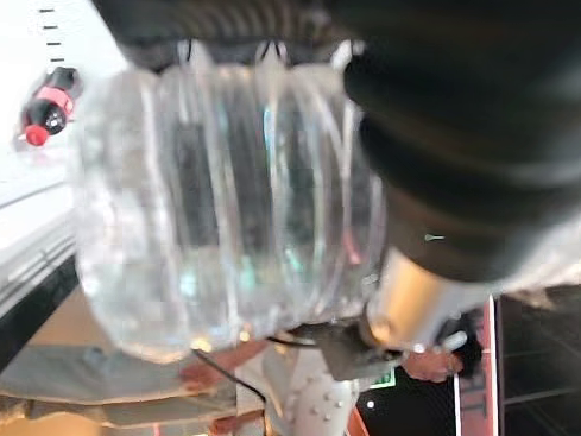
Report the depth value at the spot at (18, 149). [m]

0.467

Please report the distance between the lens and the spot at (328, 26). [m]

0.069

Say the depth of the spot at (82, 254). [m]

0.099

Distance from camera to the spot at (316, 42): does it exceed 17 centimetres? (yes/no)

no

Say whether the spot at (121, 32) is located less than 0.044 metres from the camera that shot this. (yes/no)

no

